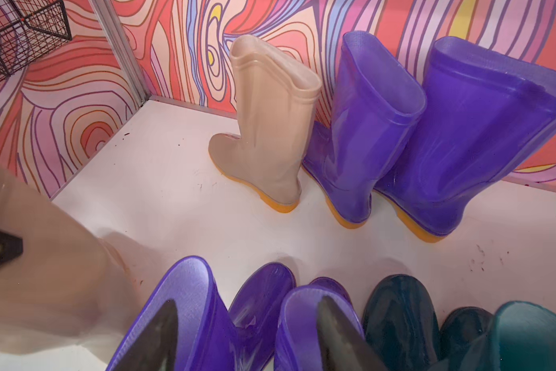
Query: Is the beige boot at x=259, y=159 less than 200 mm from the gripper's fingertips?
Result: no
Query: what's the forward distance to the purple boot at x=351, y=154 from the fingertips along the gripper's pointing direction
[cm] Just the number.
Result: 26.9
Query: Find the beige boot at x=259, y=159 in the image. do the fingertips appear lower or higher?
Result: lower
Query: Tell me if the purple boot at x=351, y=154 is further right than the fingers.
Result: yes
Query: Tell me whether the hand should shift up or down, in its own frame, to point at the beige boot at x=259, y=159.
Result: down
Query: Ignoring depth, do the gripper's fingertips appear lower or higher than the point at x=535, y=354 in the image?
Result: higher
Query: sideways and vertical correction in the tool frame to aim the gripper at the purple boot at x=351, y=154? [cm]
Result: right 13.7, down 6.9
